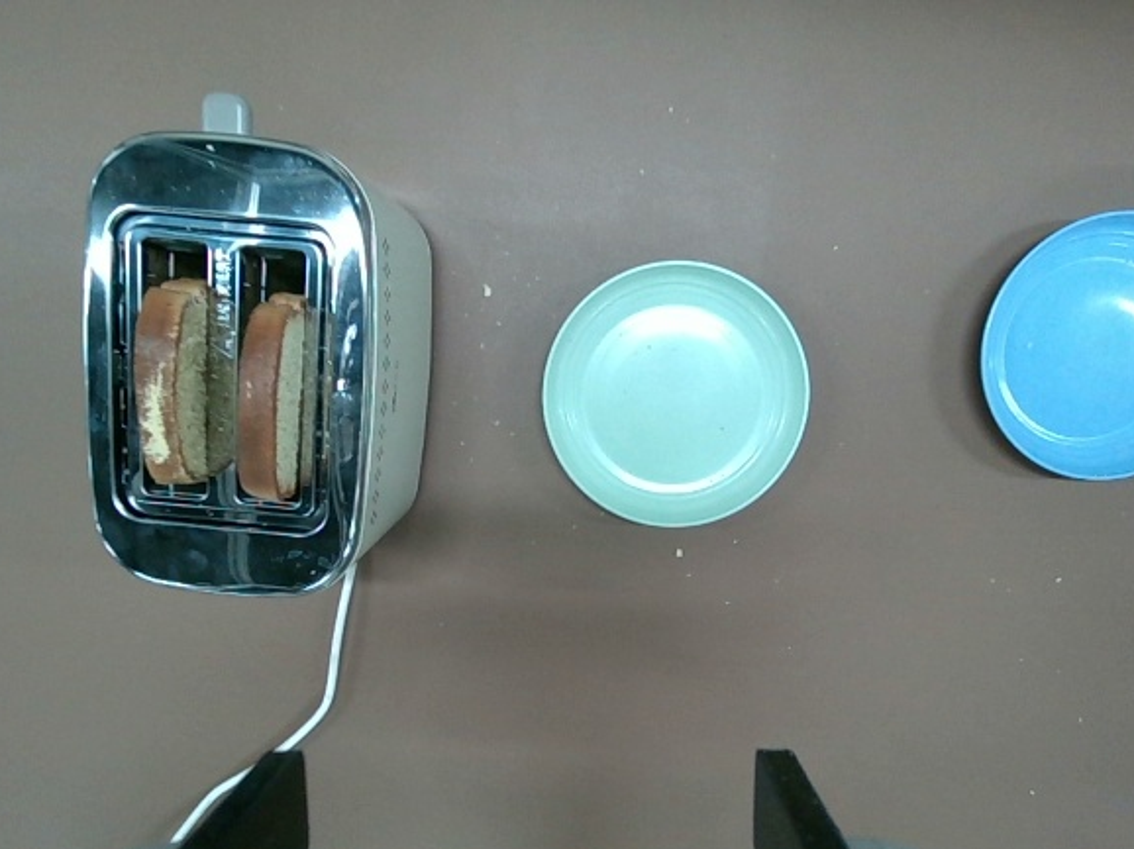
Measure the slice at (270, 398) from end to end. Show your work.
Physical size ~ 10.4 cm
Edge pixels: (266, 499), (275, 295)
Size in pixels = sqrt((275 - 266)**2 + (499 - 295)**2) = 204 px
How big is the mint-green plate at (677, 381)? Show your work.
Physical size ~ 19.8 cm
Edge pixels: (676, 261), (676, 526)
Size in pixels = 526 - 261 = 265 px
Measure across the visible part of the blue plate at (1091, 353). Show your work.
Physical size ~ 19.5 cm
Edge pixels: (1091, 218), (1091, 479)
Size in pixels = 479 - 218 = 261 px
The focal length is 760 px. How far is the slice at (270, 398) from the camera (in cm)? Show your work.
Depth = focal length * physical size / size in pixels = 760 * 10.4 / 204 = 38.7 cm
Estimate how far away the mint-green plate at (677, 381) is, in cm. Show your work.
Depth = focal length * physical size / size in pixels = 760 * 19.8 / 265 = 56.8 cm
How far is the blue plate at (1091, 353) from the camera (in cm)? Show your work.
Depth = focal length * physical size / size in pixels = 760 * 19.5 / 261 = 56.8 cm
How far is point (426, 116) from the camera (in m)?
0.552
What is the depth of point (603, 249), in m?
0.569
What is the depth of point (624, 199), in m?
0.562
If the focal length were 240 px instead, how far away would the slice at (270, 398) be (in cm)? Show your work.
Depth = focal length * physical size / size in pixels = 240 * 10.4 / 204 = 12.2 cm
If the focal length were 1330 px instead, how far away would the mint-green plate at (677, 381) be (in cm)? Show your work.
Depth = focal length * physical size / size in pixels = 1330 * 19.8 / 265 = 99.4 cm
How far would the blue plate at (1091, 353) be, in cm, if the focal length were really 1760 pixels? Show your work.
Depth = focal length * physical size / size in pixels = 1760 * 19.5 / 261 = 131.5 cm
